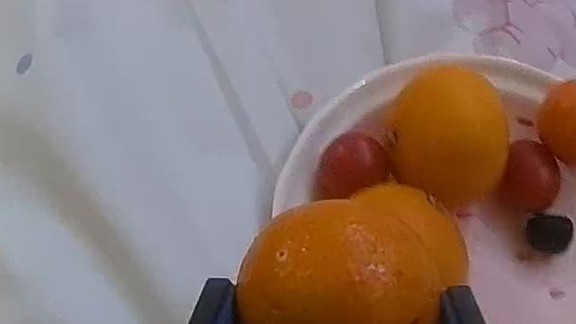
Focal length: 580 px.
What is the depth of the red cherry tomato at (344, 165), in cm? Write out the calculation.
Real size ≈ 3.3 cm
Opposite edges: (315, 180), (383, 147)
Apparent size = √((383 - 315)² + (180 - 147)²) = 76 px
Distance = focal length · real size / apparent size = 580 · 3.3 / 76 = 25.2 cm
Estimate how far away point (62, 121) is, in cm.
23.4
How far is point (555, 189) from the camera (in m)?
0.26
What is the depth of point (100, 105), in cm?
24.6
